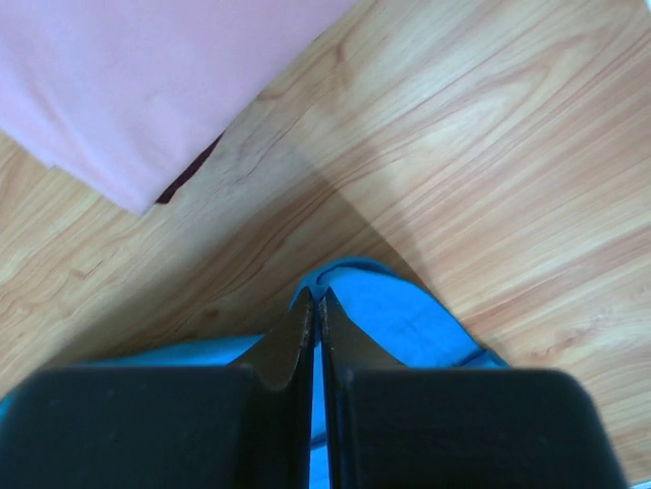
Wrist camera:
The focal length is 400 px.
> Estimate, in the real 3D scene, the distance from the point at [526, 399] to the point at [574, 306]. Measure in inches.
9.6 in
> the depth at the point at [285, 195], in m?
0.204 m
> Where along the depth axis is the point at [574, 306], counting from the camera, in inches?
9.2 in
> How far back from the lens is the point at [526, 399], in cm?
3.2 cm
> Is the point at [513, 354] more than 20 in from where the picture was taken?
no
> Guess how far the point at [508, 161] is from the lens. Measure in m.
0.188 m
